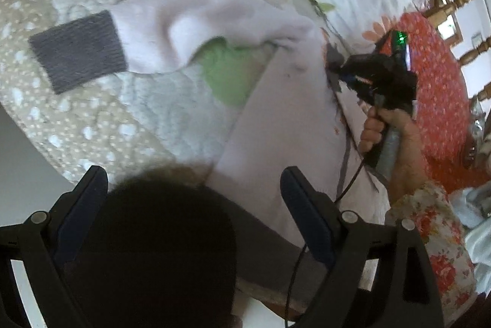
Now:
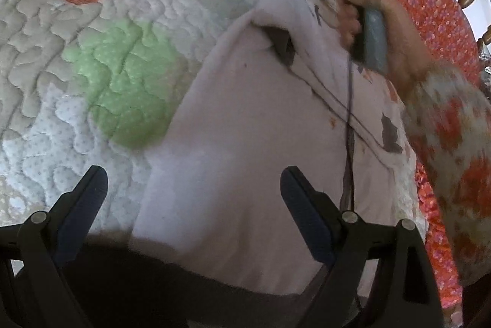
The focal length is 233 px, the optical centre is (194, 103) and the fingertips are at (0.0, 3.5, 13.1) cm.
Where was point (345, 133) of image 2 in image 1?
[344, 141]
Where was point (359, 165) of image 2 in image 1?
[352, 170]
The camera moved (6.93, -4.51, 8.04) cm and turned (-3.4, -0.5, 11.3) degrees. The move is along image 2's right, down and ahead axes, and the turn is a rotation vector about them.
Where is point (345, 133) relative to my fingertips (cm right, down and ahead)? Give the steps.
Match in image 1: (344, 141)
Lens distortion: too large to triangulate
Depth by eye ≈ 26.0 cm
Right of the camera ≈ 20.0 cm
Down from the camera ≈ 4.0 cm
Offset = (right, down, depth) − fingertips = (20.0, 4.0, 26.0) − (0.0, 3.5, 13.1) = (20.0, 0.5, 12.9) cm
Would the fingertips close on that exact spot? no
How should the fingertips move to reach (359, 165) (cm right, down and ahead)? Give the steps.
Match in image 1: (352, 170)
Lens distortion: too large to triangulate
Depth by eye ≈ 25.1 cm
Right of the camera ≈ 22.6 cm
Down from the camera ≈ 8.4 cm
Offset = (right, down, depth) − fingertips = (22.6, 8.4, 25.1) − (0.0, 3.5, 13.1) = (22.6, 4.9, 12.0) cm
Would the fingertips close on that exact spot? no
